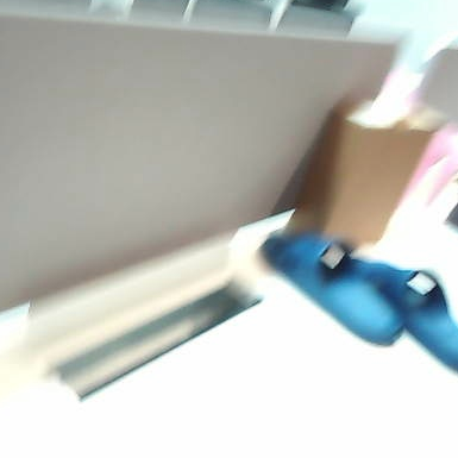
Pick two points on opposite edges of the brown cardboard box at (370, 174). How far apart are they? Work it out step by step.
Physical size: about 17.4 cm
Edges: (317, 145), (401, 192)
Size in pixels = sqrt((401 - 317)^2 + (192 - 145)^2) = 96 px
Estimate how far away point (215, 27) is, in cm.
59.2
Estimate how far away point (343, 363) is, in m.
0.73
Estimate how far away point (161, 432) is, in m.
0.56
